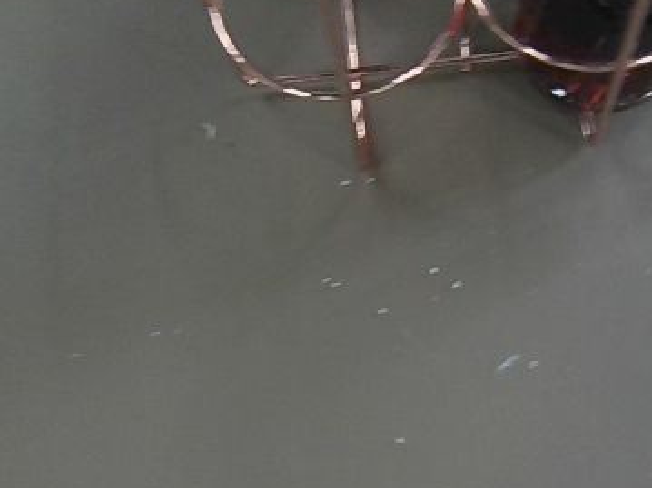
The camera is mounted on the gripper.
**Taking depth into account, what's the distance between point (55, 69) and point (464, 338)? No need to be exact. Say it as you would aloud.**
two hundred ten millimetres

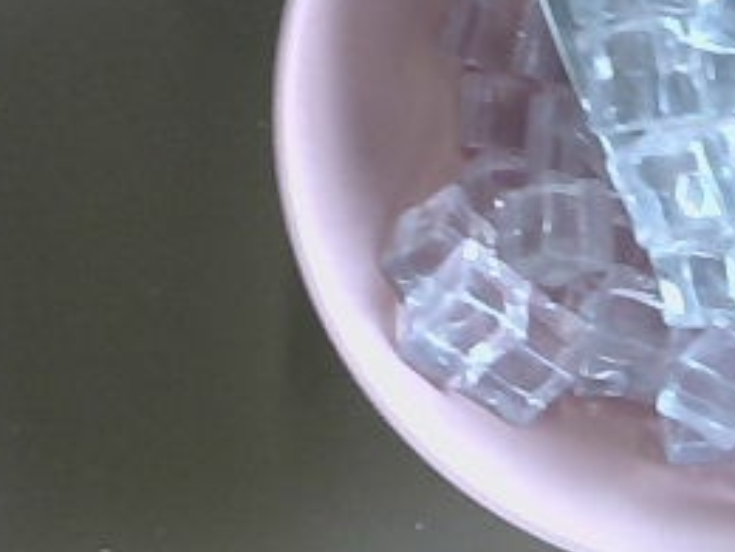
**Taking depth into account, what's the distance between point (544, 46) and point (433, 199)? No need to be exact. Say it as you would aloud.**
forty-seven millimetres

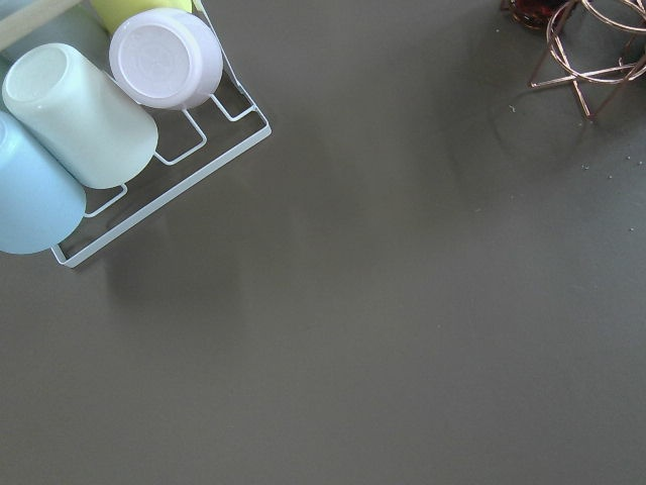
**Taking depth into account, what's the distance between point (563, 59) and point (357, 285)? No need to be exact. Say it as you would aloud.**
two hundred ninety millimetres

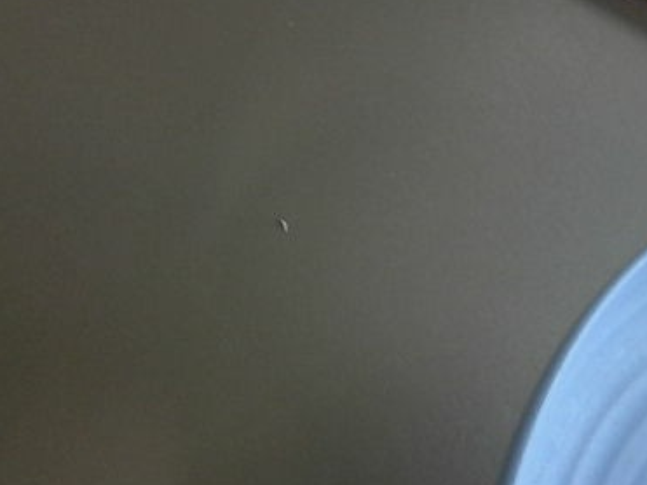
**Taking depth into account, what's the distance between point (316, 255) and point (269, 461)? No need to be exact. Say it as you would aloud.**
sixty-three millimetres

